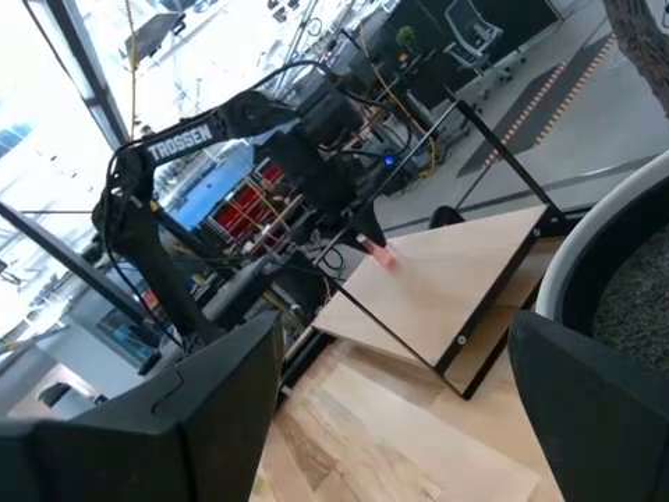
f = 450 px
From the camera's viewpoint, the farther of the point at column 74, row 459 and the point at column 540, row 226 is the point at column 540, row 226.
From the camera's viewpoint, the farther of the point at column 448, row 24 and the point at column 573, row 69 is the point at column 448, row 24.
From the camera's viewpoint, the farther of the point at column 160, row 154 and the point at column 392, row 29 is the point at column 392, row 29.
